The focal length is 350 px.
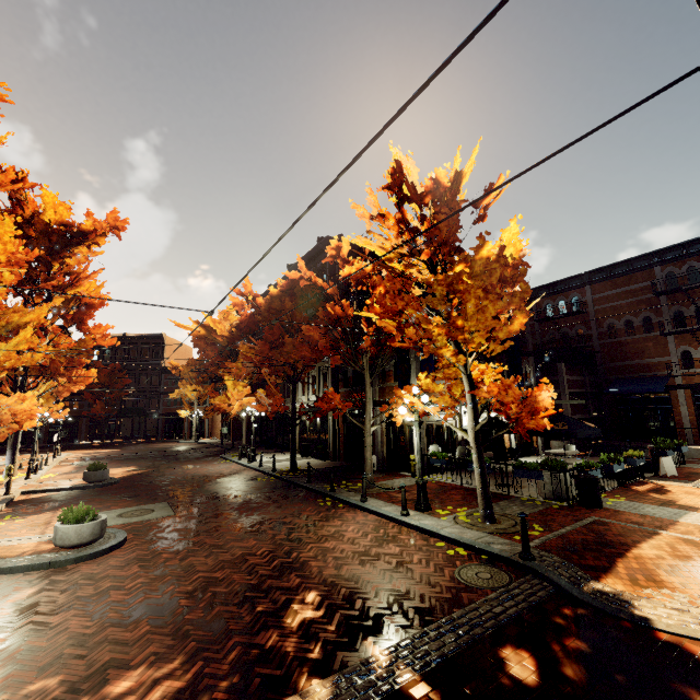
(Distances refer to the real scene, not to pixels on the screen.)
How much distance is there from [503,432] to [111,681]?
329 inches

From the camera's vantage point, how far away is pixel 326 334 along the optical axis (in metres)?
14.6

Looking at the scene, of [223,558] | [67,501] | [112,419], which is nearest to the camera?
[223,558]

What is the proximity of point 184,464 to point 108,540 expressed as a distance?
15.2 metres

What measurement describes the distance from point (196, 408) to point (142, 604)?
4057 centimetres

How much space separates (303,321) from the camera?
18.9 m

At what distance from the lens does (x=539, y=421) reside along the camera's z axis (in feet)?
25.0

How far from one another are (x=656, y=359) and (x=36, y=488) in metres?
34.4

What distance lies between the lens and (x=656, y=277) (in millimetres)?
22281

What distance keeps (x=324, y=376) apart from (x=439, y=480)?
35.1 feet

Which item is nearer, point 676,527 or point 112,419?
point 676,527

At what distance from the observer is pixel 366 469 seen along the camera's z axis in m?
13.7

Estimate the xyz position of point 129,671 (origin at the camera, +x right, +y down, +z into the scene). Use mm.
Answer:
(-2775, 4041, 4406)

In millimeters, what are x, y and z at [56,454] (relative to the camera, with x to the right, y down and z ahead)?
(-23087, 8212, 27516)

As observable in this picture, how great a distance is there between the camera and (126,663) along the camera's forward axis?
4.55 meters

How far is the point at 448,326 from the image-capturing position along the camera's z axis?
852 centimetres

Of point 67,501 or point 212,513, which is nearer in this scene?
point 212,513

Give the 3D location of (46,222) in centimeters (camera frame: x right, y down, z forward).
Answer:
(-1633, -685, 1883)

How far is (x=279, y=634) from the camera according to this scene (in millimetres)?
5035

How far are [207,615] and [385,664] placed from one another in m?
2.99

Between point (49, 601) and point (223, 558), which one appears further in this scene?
point (223, 558)

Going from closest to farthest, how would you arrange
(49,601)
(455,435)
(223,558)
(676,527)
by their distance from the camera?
(49,601), (223,558), (676,527), (455,435)

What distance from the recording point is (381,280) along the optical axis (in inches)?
391
